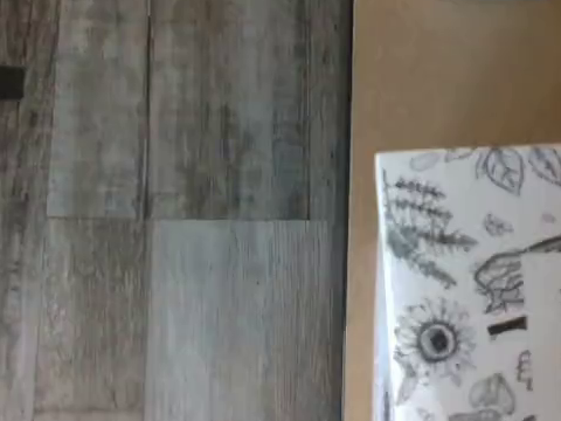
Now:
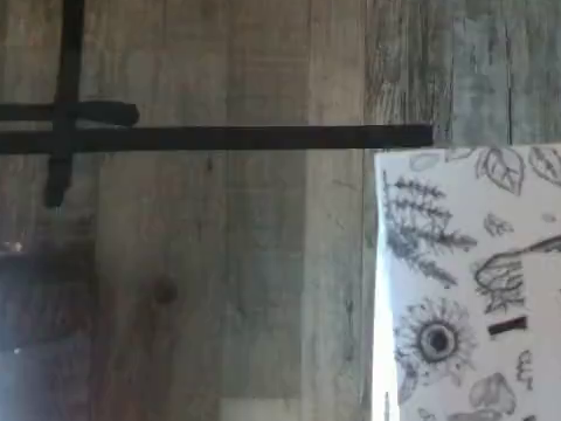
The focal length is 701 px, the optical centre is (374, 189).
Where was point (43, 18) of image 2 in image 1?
out of view
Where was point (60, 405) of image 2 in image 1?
out of view
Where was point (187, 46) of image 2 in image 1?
out of view
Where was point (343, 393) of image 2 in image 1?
out of view
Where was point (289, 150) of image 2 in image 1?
out of view
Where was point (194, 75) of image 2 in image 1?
out of view
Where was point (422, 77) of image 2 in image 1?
out of view
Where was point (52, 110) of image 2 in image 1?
out of view
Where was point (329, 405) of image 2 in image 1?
out of view
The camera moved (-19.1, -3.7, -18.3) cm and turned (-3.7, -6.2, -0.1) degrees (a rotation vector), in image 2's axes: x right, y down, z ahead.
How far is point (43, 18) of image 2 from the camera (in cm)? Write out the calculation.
Match in image 1: out of view, so can't triangulate
Estimated depth: about 57.9 cm
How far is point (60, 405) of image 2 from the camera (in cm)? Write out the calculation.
Match in image 1: out of view, so can't triangulate
Estimated depth: about 55.5 cm
